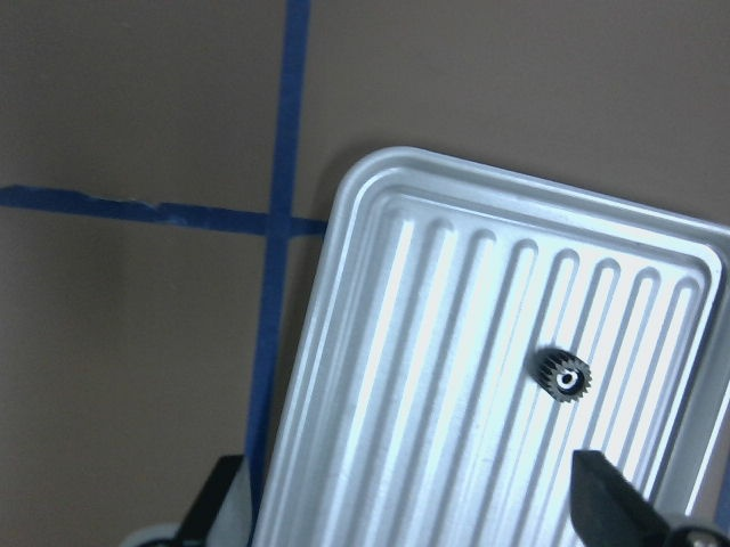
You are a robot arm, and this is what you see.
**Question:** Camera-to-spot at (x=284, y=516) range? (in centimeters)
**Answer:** 25.0 centimetres

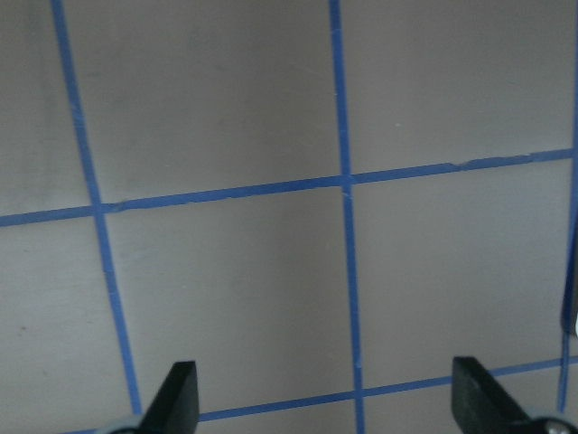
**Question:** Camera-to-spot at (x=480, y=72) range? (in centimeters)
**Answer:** 39.9 centimetres

